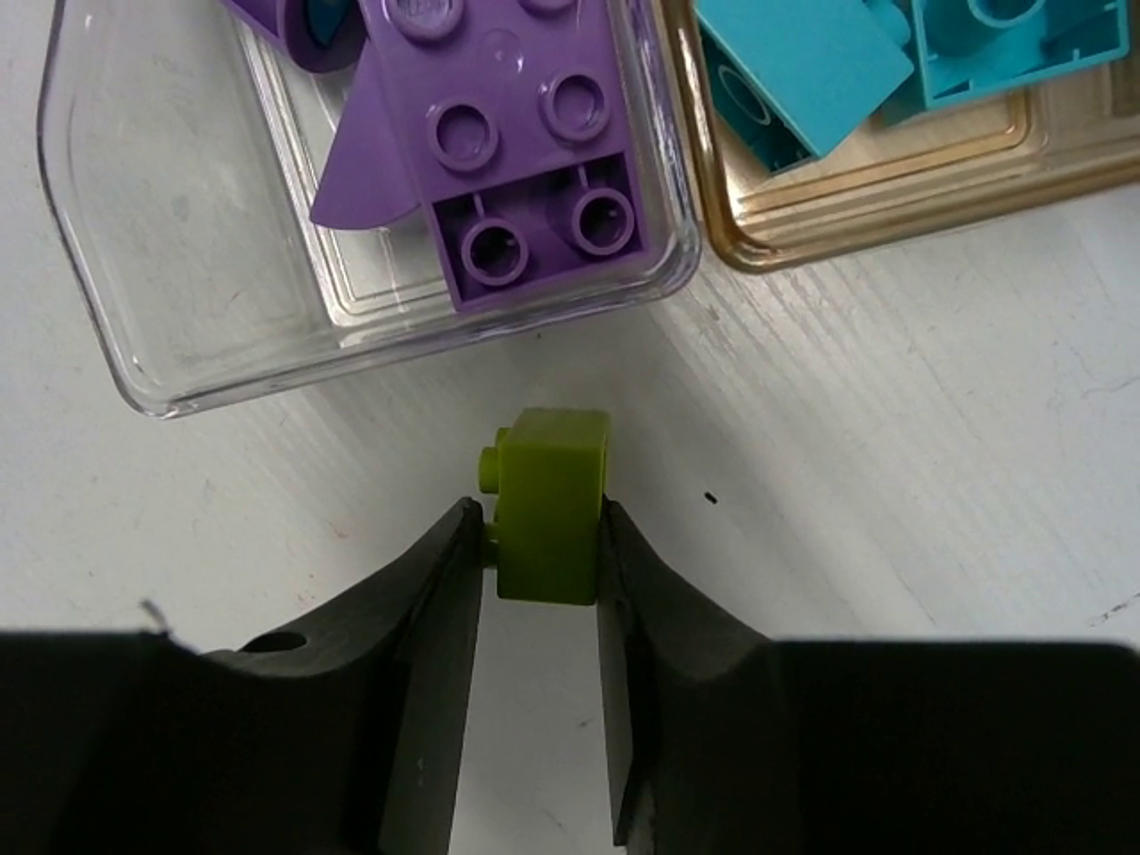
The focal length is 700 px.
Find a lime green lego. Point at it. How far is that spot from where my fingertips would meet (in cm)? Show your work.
Where the fingertips would meet: at (540, 515), depth ~ 14.9 cm
Lime green lego: at (544, 467), depth ~ 12.8 cm
Ahead = object depth - fingertip depth = 12.8 - 14.9 = -2.1 cm
Right of the fingertips ~ 0.1 cm
Down from the fingertips ~ -1.1 cm
Straight-line distance = sqrt(ahead**2 + right**2 + down**2) = sqrt((-2.1)**2 + 0.1**2 + (-1.1)**2) = 2.4 cm
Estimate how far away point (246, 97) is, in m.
0.145
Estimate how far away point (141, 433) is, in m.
0.165
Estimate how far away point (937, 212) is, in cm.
8.4
